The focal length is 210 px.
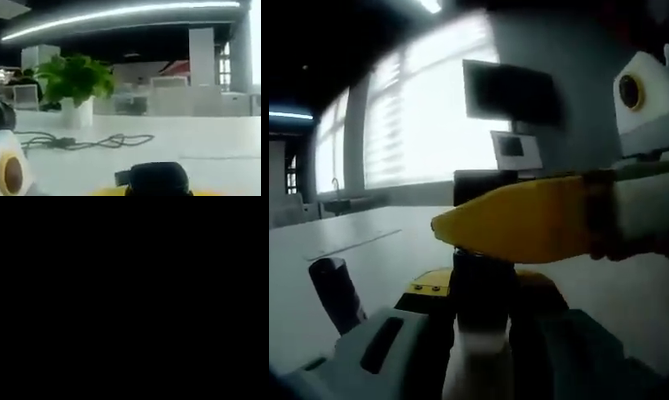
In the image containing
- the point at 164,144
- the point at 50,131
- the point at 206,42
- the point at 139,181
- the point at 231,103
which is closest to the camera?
the point at 139,181

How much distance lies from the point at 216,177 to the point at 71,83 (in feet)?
2.080

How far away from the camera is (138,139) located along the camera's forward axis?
2.112 ft

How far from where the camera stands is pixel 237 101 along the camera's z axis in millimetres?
2375

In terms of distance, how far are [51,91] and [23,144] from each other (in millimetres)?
276

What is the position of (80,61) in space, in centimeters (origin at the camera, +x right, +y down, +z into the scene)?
(-20.2, -14.3, 80.3)

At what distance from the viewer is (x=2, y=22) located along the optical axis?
3.828 m

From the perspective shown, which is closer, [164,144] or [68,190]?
[68,190]

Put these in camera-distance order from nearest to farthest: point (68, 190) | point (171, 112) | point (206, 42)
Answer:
point (68, 190), point (171, 112), point (206, 42)

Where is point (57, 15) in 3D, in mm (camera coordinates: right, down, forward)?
(-1625, -1715, 3989)

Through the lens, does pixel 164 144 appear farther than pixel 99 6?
No

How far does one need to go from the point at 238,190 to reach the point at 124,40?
196.00 inches

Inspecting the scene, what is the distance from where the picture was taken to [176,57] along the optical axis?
15.306 feet

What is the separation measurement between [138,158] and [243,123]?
0.502 m

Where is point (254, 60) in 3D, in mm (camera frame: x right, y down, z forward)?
(2167, -662, 3105)

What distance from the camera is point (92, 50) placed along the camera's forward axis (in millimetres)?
5064

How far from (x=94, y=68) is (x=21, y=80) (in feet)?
10.276

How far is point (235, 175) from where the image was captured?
1.045 feet

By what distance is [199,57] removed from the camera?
4.528 metres

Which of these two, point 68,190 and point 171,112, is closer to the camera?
point 68,190

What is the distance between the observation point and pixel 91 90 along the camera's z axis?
810 mm

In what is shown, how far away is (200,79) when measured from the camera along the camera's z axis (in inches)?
178.79

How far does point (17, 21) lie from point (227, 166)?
4940 millimetres
